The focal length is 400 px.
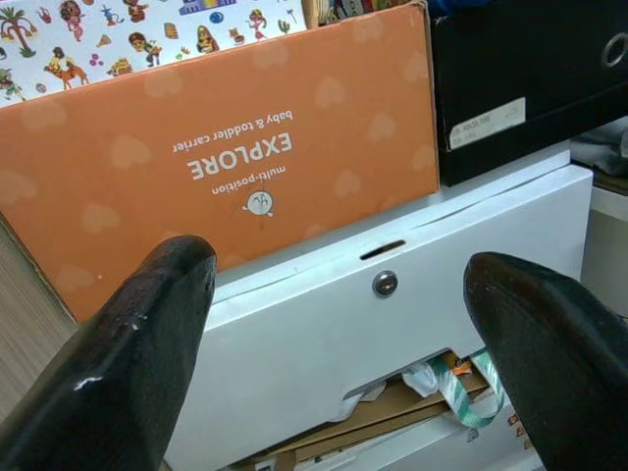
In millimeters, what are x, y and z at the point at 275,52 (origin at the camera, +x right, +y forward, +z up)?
(-23, 229, 104)

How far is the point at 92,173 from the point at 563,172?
0.358 meters

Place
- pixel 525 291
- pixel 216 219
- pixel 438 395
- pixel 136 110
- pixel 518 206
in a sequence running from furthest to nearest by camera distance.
pixel 438 395 > pixel 518 206 > pixel 216 219 > pixel 136 110 > pixel 525 291

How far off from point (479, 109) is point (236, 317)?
0.229 meters

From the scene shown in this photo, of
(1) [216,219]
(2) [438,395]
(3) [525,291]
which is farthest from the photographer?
(2) [438,395]

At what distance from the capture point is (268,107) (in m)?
0.240

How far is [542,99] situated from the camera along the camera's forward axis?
0.298 meters

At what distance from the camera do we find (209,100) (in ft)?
0.753

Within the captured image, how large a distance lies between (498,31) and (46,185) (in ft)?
0.965

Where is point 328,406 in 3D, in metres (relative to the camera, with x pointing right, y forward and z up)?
(0.012, 0.363, -0.156)

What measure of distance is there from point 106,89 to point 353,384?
294 mm

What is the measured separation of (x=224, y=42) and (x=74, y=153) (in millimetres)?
107

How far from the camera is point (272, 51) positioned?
22.8 cm

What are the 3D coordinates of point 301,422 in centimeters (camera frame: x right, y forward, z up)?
(-1.2, 36.4, -17.1)

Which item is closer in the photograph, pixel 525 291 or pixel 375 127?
pixel 525 291

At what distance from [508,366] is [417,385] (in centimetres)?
34.8

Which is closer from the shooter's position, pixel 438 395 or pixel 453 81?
pixel 453 81

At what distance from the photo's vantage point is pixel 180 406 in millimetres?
82

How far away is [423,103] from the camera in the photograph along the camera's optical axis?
0.881 feet

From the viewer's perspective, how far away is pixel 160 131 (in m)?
0.229

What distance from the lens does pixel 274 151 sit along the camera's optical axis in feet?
0.831

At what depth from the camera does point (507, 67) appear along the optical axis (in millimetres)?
276

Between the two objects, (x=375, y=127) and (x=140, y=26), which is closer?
(x=140, y=26)
